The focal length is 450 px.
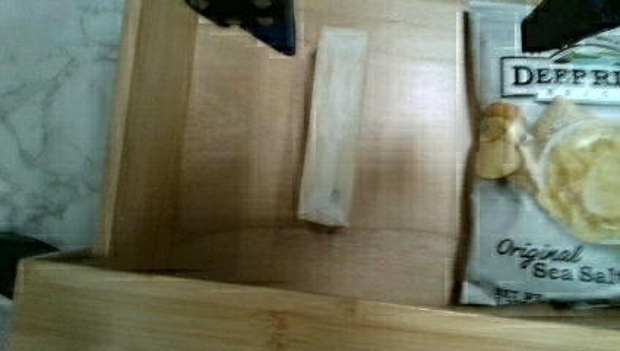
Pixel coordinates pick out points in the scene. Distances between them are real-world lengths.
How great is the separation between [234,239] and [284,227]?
3.3 centimetres

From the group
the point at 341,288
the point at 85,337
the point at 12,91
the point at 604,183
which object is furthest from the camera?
the point at 12,91

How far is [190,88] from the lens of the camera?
300mm

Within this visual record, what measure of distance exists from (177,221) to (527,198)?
212 millimetres

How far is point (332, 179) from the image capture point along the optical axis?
26.2cm

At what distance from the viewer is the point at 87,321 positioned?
193mm

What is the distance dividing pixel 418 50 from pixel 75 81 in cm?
24.9

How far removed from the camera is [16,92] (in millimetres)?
337

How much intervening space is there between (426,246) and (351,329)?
0.380ft

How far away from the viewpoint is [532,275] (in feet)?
0.819

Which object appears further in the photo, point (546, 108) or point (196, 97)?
point (196, 97)

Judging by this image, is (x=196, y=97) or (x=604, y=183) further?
(x=196, y=97)

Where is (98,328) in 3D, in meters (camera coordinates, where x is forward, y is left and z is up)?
(0.193, 0.093, -0.067)

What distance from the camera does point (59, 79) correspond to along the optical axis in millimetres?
336

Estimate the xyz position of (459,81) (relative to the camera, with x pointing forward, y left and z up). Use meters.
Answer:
(0.295, -0.093, 0.059)

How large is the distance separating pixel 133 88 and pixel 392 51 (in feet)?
0.537

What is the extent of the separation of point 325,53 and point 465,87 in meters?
0.097

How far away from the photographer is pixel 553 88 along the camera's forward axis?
0.848 ft

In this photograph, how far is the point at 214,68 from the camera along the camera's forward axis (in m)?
0.301

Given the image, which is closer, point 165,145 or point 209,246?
point 165,145

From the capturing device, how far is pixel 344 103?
0.265 meters

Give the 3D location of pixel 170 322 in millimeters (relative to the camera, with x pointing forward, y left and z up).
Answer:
(191, 62, -64)

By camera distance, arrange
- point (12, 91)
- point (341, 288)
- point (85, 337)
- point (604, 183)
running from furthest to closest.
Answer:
point (12, 91) → point (341, 288) → point (604, 183) → point (85, 337)
